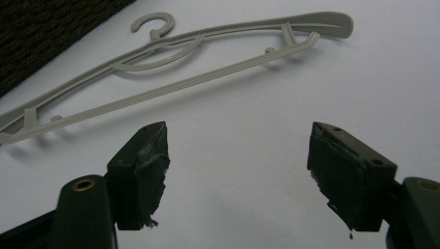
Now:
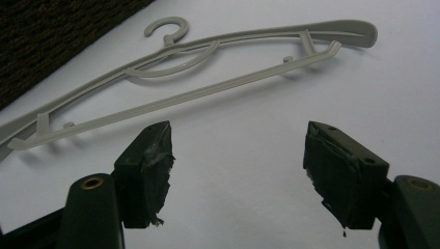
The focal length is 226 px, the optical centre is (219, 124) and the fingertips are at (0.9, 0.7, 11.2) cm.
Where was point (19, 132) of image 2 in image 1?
[6, 127]
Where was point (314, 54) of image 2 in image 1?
[294, 45]
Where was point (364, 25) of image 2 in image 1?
[341, 16]
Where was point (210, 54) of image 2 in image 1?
[195, 48]
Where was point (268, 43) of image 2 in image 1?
[251, 35]
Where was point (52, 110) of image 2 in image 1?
[39, 105]
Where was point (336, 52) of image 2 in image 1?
[315, 42]
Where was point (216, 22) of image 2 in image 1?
[201, 16]
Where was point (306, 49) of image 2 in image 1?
[287, 40]
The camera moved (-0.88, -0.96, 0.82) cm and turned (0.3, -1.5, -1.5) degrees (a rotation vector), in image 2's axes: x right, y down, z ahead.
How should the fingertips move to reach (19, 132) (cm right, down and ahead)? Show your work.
Same point in image 1: (6, 127)
Lens distortion: small
Corrected for the turn = (6, 127) rotated by (-0.3, 1.5, 1.5) degrees = (17, 123)
Parallax in y = 123 - 132 = -9 px, too small to triangulate
Depth by eye ~ 23.8 cm
Right of the camera ~ -21.3 cm
Down from the camera ~ 0.9 cm
From the fingertips = (right, down, depth) - fingertips = (-21.3, 0.9, 23.8) - (0.9, 0.7, 11.2) = (-22.2, 0.2, 12.6) cm
Would closing now pinch that exact spot? no
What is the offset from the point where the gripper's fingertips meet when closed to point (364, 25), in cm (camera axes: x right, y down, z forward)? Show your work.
Same point in image 1: (341, 16)
Lens distortion: small
Corrected for the turn = (341, 16) rotated by (-0.3, 1.5, 1.5) degrees = (351, 19)
Parallax in x = 351 - 364 = -13 px
Pixels from centre = 351 - 219 = 132 px
Depth = (focal length * move right - pixels from centre * move ahead) / parallax = (226 * (-0.88) - 132 * 0.82) / (-13) = (-198.88 - 108.24) / (-13) = -307.12 / (-13) = 23.6 cm
Right of the camera ~ 15.3 cm
Down from the camera ~ -10.4 cm
From the fingertips = (right, down, depth) - fingertips = (15.3, -10.4, 23.6) - (0.9, 0.7, 11.2) = (14.4, -11.1, 12.4) cm
Would closing now pinch that exact spot? no
